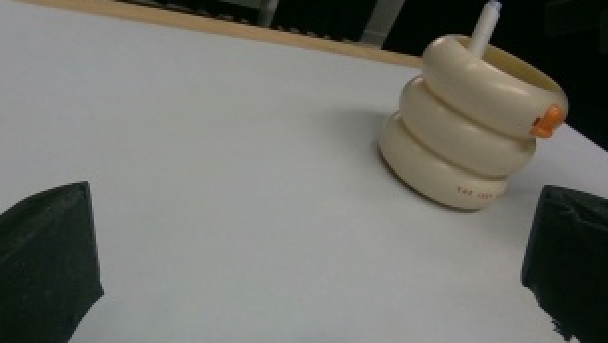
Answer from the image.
How far do you reckon the surface at column 135, row 113 is from the surface at column 159, row 253 in cm? A rough figure will do. Write numbers in words. Answer: twelve centimetres
Given the surface at column 285, row 227 and the surface at column 159, row 253, return the one closer to the camera. Answer: the surface at column 159, row 253
Is the surface at column 374, row 195 more in the foreground than the surface at column 223, row 177? (yes/no) Answer: no
Quick one: depth of the surface at column 135, row 113 in cm? A rough figure will do. Write numbers in words. Answer: twenty-seven centimetres
I want to know how far the surface at column 143, row 281 is from the camera. In cm, please. A rough figure will do. Write numbers in words. Answer: eighteen centimetres
Is the separation between the surface at column 115, row 243 and the camera under 10 centimetres? (yes/no) Answer: no
